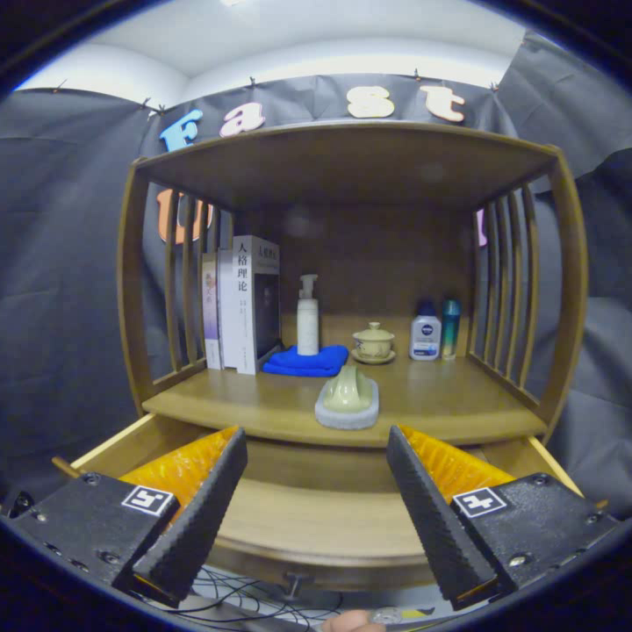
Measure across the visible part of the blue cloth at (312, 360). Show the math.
Physical size ≈ 13.7 cm
Edge pixels: (269, 360), (346, 360)
Size in the image = 346 − 269 = 77 px
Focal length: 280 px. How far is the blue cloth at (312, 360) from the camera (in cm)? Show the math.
Distance from the camera = focal length × physical size / size in the image = 280 × 13.7 / 77 = 49.8 cm
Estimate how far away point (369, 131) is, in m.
0.240
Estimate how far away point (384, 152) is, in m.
0.296
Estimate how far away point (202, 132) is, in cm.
87.3
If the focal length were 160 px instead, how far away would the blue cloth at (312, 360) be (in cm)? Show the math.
Distance from the camera = focal length × physical size / size in the image = 160 × 13.7 / 77 = 28.5 cm
